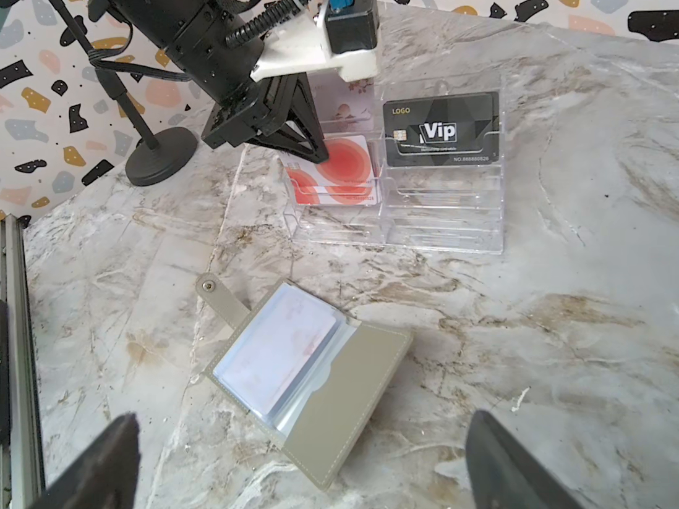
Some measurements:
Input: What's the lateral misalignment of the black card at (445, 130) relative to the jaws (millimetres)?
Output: 107 millimetres to the right.
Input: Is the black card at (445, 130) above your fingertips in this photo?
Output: Yes.
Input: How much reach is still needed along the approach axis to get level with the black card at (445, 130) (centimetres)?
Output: 24.5 centimetres.
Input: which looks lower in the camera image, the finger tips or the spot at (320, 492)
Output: The spot at (320, 492).
